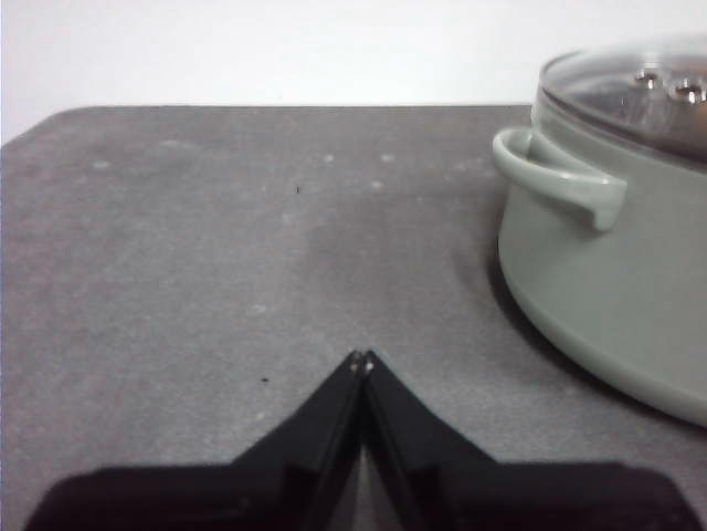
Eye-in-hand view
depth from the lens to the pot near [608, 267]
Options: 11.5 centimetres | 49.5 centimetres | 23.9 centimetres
23.9 centimetres

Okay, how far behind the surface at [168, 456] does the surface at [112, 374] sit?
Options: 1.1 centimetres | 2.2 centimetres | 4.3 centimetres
4.3 centimetres

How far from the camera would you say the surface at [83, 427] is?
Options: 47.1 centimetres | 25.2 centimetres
25.2 centimetres

